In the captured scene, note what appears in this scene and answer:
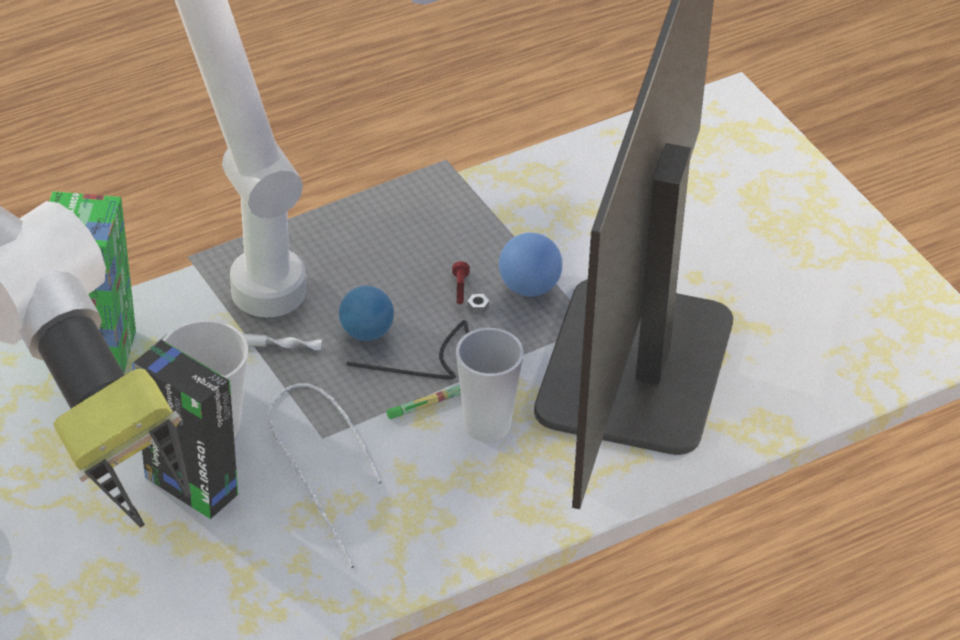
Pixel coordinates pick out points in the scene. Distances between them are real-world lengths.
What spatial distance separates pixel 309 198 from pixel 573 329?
1.257m

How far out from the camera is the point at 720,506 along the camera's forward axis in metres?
3.338

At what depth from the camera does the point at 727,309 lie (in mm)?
2593

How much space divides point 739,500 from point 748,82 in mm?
701

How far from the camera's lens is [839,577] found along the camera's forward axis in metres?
3.255

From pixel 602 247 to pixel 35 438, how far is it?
68.6 cm

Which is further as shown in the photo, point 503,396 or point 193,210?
point 193,210

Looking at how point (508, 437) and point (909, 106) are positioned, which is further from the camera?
point (909, 106)

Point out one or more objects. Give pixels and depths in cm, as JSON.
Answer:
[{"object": "ball", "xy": [530, 264], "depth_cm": 256.8}]

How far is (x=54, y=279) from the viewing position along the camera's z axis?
2068mm

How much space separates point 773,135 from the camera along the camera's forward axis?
2808 mm

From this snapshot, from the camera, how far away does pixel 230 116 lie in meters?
2.397

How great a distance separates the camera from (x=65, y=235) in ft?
6.846

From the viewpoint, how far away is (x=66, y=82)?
12.933ft

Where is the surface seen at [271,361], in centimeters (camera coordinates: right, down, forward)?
(-21.3, 4.2, 254.0)

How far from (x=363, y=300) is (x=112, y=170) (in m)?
1.359

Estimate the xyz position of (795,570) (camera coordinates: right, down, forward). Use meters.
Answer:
(0.413, 0.328, 3.262)

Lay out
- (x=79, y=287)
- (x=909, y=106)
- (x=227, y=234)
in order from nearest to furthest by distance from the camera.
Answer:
(x=79, y=287) < (x=227, y=234) < (x=909, y=106)
